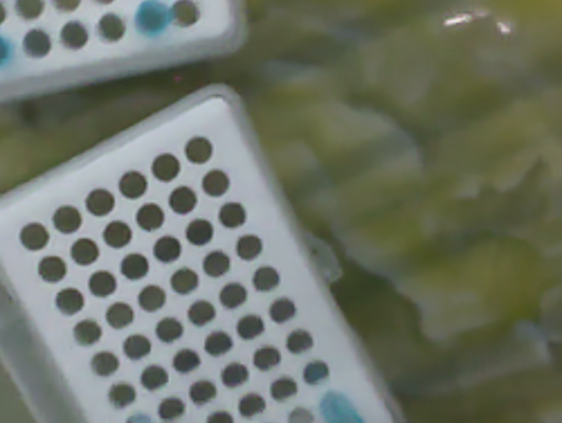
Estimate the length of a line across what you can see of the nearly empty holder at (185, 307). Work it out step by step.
Real size ≈ 8.8 cm
Edge pixels: (69, 385), (313, 259)
Size in the image = √((313 − 69)² + (385 − 259)²) = 275 px
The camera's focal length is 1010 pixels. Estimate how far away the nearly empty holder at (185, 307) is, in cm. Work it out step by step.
Depth = focal length × real size ÷ size in the image = 1010 × 8.8 ÷ 275 = 32.3 cm
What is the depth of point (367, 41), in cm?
36.7
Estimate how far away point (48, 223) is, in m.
0.322
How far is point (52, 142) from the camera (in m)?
0.376
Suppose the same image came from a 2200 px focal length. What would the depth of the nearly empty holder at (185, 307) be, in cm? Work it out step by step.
Depth = focal length × real size ÷ size in the image = 2200 × 8.8 ÷ 275 = 70.4 cm
